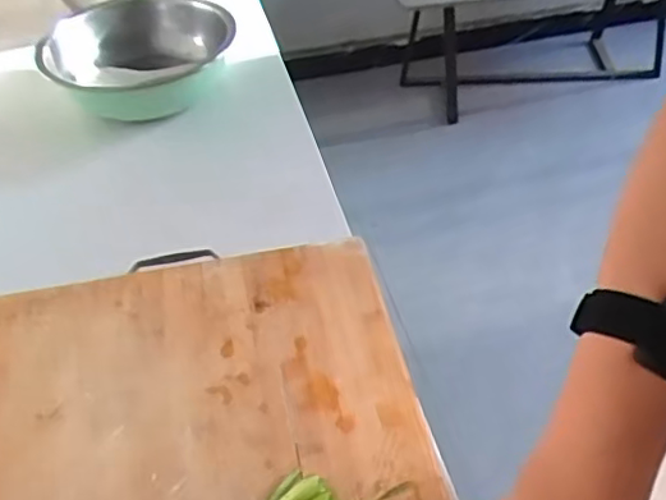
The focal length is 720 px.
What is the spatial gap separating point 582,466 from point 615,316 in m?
0.068

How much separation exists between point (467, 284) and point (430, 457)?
1200 millimetres

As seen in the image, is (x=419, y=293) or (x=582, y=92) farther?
(x=582, y=92)

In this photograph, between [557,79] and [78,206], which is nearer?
[78,206]

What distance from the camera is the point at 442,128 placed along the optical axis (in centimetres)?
207.5

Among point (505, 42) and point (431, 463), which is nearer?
point (431, 463)

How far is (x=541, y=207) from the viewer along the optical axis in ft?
6.341

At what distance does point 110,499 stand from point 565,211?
66.09 inches

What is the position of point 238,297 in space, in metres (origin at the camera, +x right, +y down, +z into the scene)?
(-0.083, 0.041, 0.631)

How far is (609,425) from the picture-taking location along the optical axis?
0.316 m

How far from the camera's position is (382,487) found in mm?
505

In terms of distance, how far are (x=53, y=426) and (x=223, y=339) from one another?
14.6 cm

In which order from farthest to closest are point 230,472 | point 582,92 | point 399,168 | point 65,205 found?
point 582,92, point 399,168, point 65,205, point 230,472

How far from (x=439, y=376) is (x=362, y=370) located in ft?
3.116

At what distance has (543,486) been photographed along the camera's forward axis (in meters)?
0.324

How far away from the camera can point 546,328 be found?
160.9 centimetres

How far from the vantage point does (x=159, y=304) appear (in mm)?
629

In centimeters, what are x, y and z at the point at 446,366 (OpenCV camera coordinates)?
(23.8, 24.4, 151.6)

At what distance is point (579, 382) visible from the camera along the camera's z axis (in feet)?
1.080

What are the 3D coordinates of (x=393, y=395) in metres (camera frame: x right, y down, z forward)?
(0.047, 0.113, 0.561)

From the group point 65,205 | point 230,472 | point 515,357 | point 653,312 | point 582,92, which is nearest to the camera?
point 653,312

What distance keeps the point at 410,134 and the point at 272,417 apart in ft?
5.177

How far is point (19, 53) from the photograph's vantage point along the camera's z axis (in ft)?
3.110
